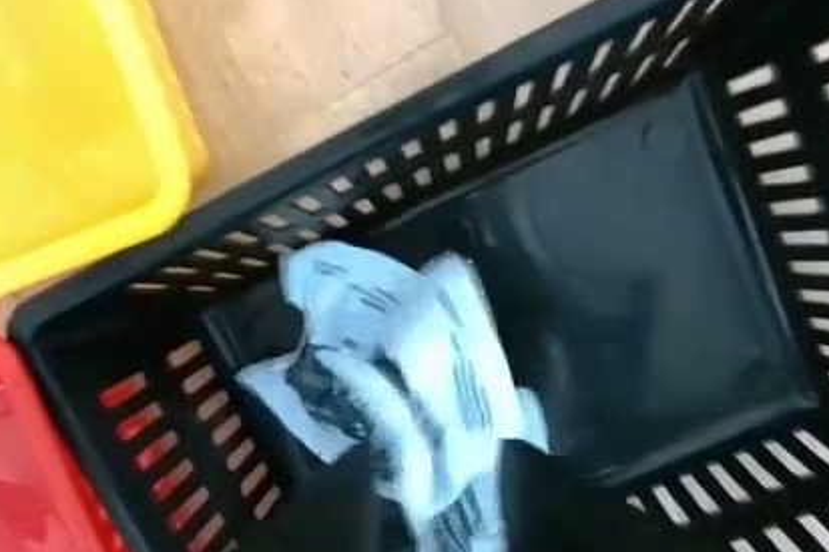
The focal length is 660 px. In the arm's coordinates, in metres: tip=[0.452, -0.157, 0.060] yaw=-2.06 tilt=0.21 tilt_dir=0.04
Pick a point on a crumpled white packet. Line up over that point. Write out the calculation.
Crumpled white packet: pixel (400, 382)
Going straight down, the gripper lands at: (438, 417)
Error right in the picture: about -0.008 m
Error up in the picture: about 0.007 m
Picture right, in the arm's axes = (cos(yaw), sin(yaw)) = (cos(-2.06), sin(-2.06)) = (-0.470, -0.883)
Picture up, in the arm's axes = (-sin(yaw), cos(yaw)) = (0.883, -0.470)
Move = error right * picture right + error up * picture up = -0.008 * (-0.470, -0.883) + 0.007 * (0.883, -0.470) = (0.010, 0.004) m
Goal = tip + move = (0.452, -0.157) + (0.010, 0.004) = (0.462, -0.153) m
Distance to move = sqrt(0.010^2 + 0.004^2) = 0.011 m
Lined up already (within 0.02 m)? 0.011 < 0.02, so yes
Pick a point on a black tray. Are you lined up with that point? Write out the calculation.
Black tray: pixel (771, 292)
Going straight down, the gripper lands at: (438, 417)
Error right in the picture: about 0.075 m
Error up in the picture: about 0.027 m
Picture right, in the arm's axes = (cos(yaw), sin(yaw)) = (cos(-2.06), sin(-2.06)) = (-0.470, -0.883)
Picture up, in the arm's axes = (-sin(yaw), cos(yaw)) = (0.883, -0.470)
Move = error right * picture right + error up * picture up = 0.075 * (-0.470, -0.883) + 0.027 * (0.883, -0.470) = (-0.011, -0.079) m
Goal = tip + move = (0.452, -0.157) + (-0.011, -0.079) = (0.441, -0.236) m
Distance to move = sqrt((-0.011)^2 + (-0.079)^2) = 0.080 m
Lined up (within 0.02 m)? 0.080 >= 0.02, so no
